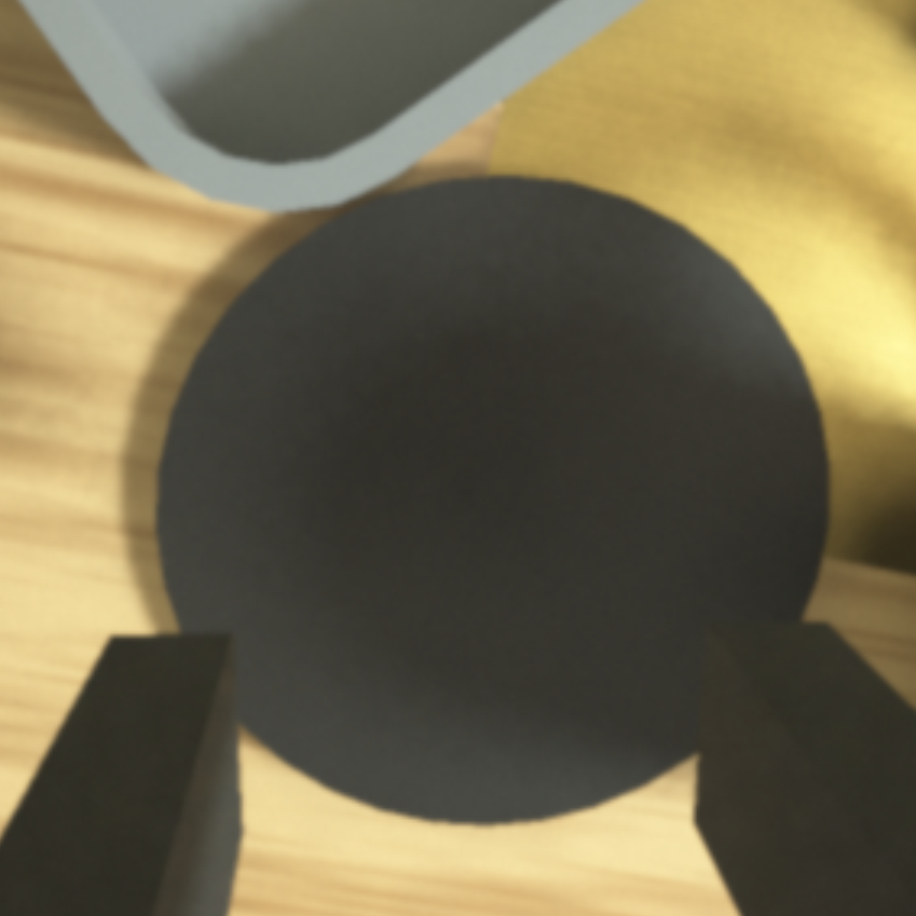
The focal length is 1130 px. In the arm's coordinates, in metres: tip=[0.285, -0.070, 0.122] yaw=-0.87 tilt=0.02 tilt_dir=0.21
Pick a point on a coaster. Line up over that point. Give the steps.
Coaster: pixel (490, 496)
Where the gripper would land: (432, 552)
Gap right in the image ~ 0.009 m
Gap up in the image ~ 0.009 m
Image right, in the arm's axes = (cos(yaw), sin(yaw)) = (cos(-0.87), sin(-0.87)) = (0.645, -0.764)
Image up, in the arm's axes = (-sin(yaw), cos(yaw)) = (0.764, 0.645)
Move = gap right * image right + gap up * image up = 0.009 * (0.645, -0.764) + 0.009 * (0.764, 0.645) = (0.013, -0.001) m
Goal = tip + move = (0.285, -0.070) + (0.013, -0.001) = (0.298, -0.071) m
Distance to move = sqrt(0.013**2 + (-0.001)**2) = 0.013 m
Lined up already (within 0.02 m)? 0.013 < 0.02, so yes
